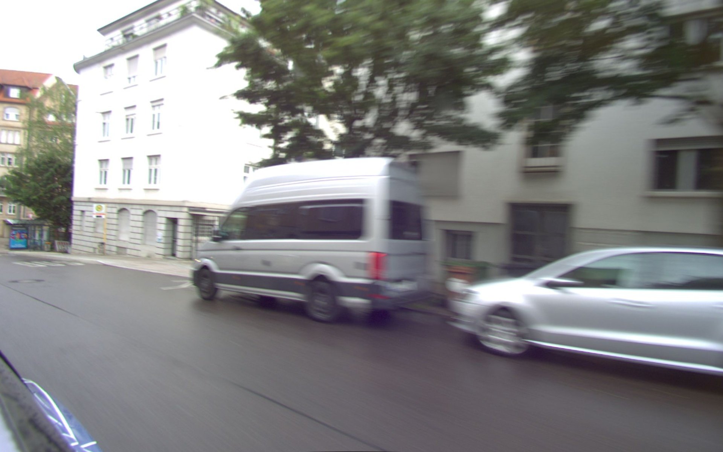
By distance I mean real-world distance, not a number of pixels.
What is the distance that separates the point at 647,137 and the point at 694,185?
57.4 inches

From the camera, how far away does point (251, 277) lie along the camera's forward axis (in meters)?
7.57

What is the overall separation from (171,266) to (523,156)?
16574 millimetres

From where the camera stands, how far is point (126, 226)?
25.9m

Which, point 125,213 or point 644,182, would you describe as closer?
point 644,182

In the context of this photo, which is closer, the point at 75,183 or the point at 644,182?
the point at 644,182

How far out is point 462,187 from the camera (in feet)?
39.0

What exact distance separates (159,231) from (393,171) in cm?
2120

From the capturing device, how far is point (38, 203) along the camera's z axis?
105 ft

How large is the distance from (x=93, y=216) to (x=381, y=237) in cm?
2999

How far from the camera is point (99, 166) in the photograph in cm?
2817

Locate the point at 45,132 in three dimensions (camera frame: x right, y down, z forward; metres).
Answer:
(-28.14, -8.15, 34.06)

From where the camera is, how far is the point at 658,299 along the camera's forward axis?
3827 mm

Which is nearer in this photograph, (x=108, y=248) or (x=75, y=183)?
(x=108, y=248)

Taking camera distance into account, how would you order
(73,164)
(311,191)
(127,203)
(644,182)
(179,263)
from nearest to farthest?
(311,191) < (644,182) < (179,263) < (127,203) < (73,164)

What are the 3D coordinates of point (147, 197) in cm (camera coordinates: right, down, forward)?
(-1332, -171, 2406)

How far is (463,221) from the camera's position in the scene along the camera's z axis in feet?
39.6

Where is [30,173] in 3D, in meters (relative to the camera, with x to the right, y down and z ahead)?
(-27.97, -4.27, 32.31)

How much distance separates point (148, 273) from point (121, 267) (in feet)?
10.2

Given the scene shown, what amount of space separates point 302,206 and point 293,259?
3.22 feet

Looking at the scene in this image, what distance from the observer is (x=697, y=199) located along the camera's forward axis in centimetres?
860

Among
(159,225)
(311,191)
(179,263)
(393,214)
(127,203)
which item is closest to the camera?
(393,214)

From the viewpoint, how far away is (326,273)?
6.37 meters
